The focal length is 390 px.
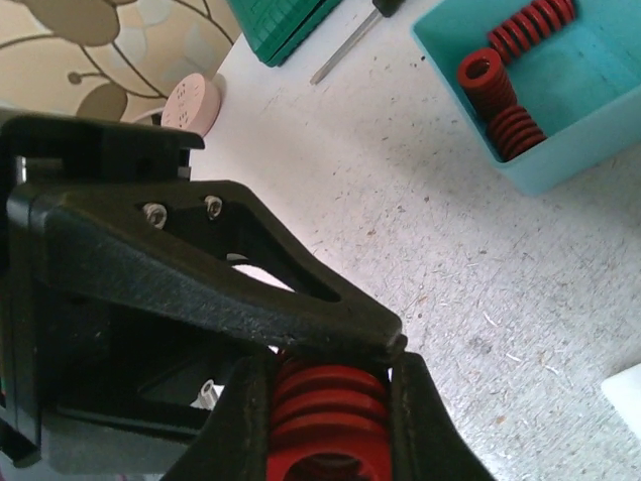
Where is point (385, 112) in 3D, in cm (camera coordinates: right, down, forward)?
(6.1, -12.1, 36.9)

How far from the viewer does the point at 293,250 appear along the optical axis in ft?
0.373

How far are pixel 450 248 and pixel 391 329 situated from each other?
0.223 meters

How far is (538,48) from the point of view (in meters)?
0.297

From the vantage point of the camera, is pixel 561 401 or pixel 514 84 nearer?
pixel 561 401

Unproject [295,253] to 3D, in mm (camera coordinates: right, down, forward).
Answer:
(-7, 4, 113)

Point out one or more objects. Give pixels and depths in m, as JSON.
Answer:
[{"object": "teal tray", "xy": [604, 140], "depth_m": 0.228}]

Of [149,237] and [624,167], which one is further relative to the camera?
[624,167]

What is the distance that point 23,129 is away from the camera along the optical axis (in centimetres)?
9.3

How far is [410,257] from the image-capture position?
31.4 centimetres

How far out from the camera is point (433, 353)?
28.3cm

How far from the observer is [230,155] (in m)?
0.498

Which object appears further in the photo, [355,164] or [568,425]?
[355,164]

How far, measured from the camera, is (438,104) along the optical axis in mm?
337

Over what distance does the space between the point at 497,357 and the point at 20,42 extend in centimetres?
66.4

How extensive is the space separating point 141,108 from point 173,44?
0.112 meters

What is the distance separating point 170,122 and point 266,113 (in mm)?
173

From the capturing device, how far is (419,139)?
1.110 ft
